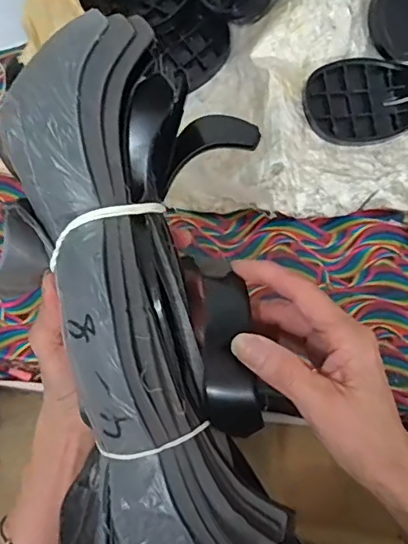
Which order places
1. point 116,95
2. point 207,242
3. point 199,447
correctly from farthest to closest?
point 207,242 → point 199,447 → point 116,95

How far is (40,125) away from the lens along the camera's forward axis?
0.883 ft

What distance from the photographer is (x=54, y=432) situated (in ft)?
1.199

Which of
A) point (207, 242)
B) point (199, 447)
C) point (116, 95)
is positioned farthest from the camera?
point (207, 242)

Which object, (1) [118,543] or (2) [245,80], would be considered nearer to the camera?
(1) [118,543]

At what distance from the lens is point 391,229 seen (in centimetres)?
52.4

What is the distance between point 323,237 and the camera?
1.704 feet

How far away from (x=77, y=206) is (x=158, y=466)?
0.145m

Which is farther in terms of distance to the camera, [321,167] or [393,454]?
[321,167]

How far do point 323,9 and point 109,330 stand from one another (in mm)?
443

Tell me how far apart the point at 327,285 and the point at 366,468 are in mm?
238

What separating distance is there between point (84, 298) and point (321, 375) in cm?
14.0

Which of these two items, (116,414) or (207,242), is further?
(207,242)

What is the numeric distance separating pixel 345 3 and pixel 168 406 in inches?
18.49

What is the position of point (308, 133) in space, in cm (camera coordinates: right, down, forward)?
(11.0, -14.6, 54.9)

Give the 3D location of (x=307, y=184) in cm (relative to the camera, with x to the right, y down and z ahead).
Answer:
(10.5, -8.9, 53.1)

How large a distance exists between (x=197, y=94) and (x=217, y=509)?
46.0 cm

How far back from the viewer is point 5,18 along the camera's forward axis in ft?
2.017

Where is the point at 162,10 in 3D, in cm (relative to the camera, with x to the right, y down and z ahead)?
(-4.7, -29.5, 58.2)

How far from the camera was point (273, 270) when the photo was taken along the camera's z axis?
318 mm

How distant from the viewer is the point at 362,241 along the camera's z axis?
522 mm

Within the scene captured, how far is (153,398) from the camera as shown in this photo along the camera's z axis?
272 millimetres

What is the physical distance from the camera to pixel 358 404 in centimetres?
28.8
